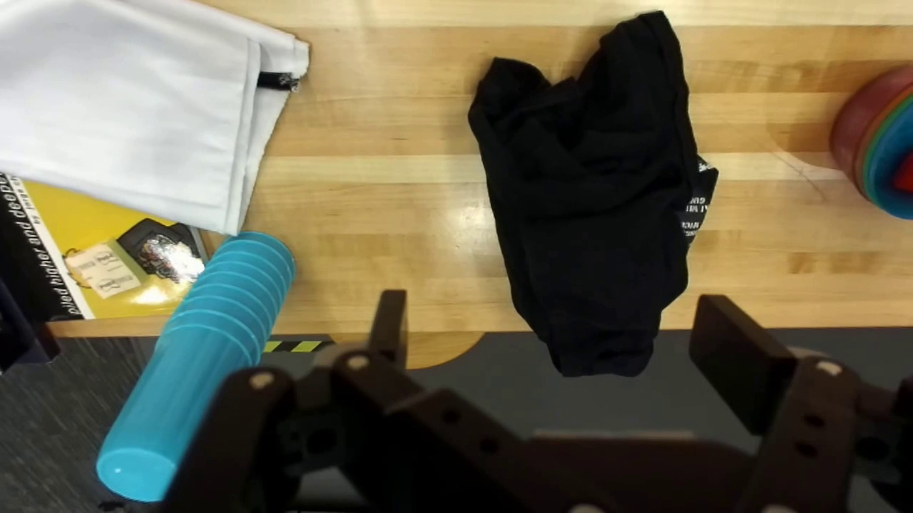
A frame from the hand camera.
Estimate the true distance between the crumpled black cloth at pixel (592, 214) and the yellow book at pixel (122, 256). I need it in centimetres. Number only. 42.5
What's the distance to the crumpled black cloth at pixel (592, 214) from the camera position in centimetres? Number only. 35.7
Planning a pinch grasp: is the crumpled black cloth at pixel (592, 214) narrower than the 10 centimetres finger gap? no
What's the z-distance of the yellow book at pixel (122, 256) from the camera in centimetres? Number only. 48.7
